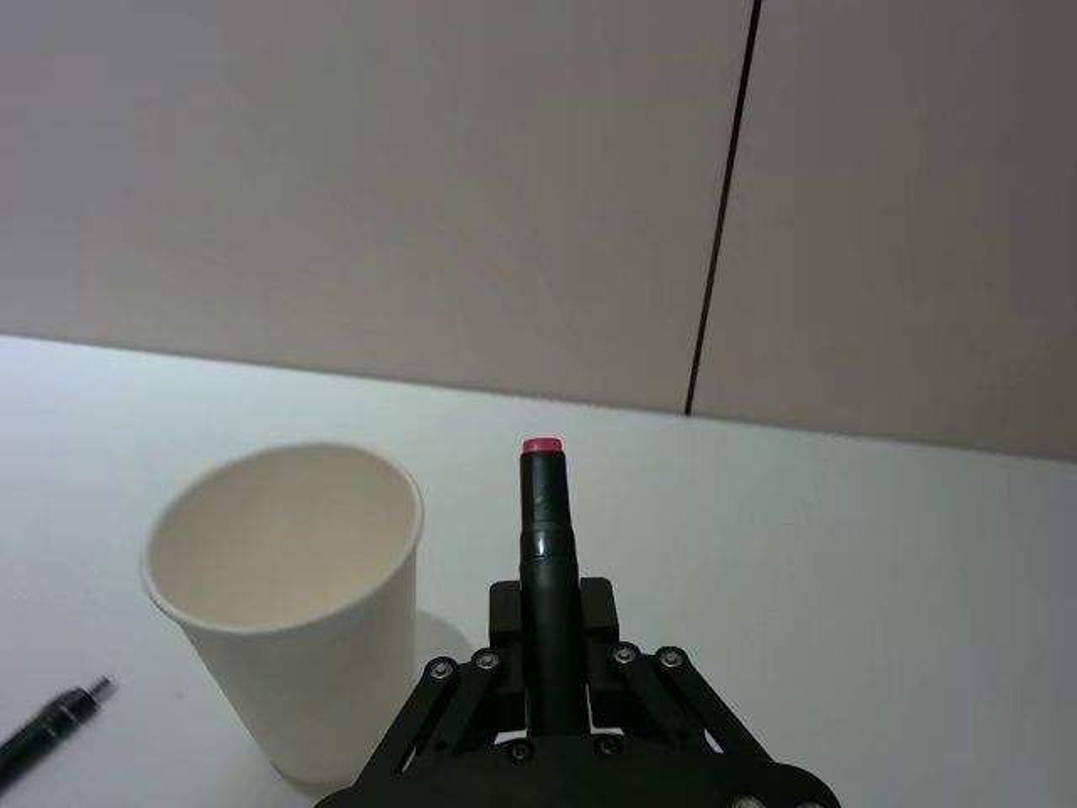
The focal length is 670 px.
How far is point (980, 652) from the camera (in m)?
0.322
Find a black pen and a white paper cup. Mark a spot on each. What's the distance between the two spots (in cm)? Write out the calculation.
Black pen: pixel (61, 716), depth ≈ 27.7 cm
White paper cup: pixel (281, 559), depth ≈ 26.6 cm
Difference in the image plane ≈ 11.9 cm
Depth difference = 27.7 − 26.6 = 1.1 cm
Straight-line distance = √(difference in the image plane² + depth difference²) = √(11.9² + 1.1²) = 12.0 cm
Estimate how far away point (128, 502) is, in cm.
39.3
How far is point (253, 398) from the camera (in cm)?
48.6
